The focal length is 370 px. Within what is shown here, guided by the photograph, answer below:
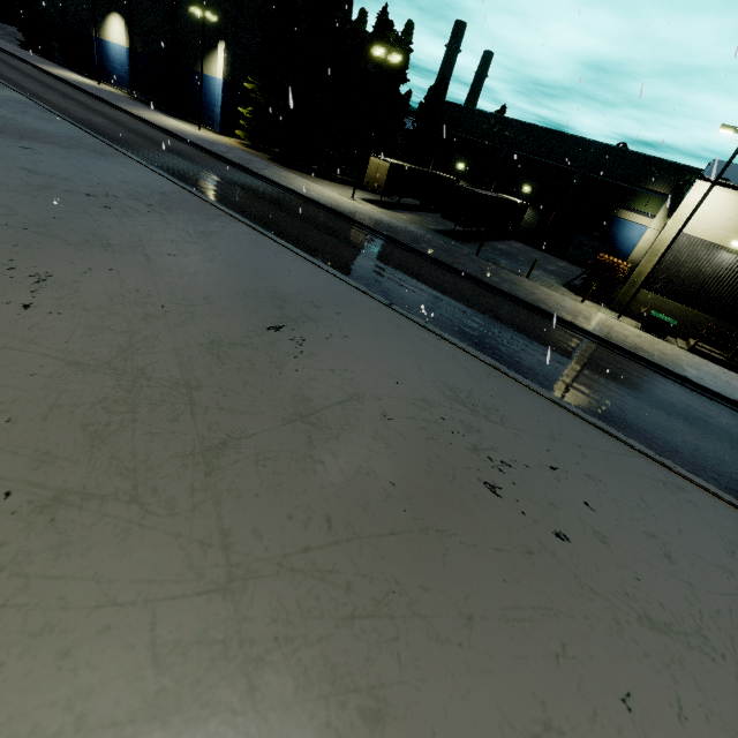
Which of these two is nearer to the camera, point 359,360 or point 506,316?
point 359,360

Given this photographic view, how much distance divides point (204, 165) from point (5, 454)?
102 feet

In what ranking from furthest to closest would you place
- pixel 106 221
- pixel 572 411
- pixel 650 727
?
pixel 106 221, pixel 572 411, pixel 650 727

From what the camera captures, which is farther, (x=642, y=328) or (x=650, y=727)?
(x=642, y=328)

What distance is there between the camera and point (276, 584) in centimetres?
67

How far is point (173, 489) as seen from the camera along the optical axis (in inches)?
30.1

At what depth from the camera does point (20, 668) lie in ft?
1.62

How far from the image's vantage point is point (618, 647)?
76 centimetres

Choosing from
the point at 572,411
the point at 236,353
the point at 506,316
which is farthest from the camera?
the point at 506,316

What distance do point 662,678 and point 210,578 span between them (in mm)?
897

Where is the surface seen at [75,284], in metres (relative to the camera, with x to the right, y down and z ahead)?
(-1.02, -0.29, 1.28)

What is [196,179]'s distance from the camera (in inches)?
860

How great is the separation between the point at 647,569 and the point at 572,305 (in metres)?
23.6

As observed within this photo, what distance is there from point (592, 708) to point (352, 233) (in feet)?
74.7

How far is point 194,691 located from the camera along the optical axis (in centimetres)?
52

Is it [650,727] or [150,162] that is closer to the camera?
[650,727]

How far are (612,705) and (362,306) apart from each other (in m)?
1.57

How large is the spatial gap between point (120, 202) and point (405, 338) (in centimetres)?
181

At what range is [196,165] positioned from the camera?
990 inches

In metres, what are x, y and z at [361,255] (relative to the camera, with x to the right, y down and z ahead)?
(-0.37, -5.67, 18.42)

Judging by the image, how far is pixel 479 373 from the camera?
1.61 m

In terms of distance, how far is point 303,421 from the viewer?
41.1 inches

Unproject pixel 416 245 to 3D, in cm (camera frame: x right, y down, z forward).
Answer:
(296, -767, 2284)
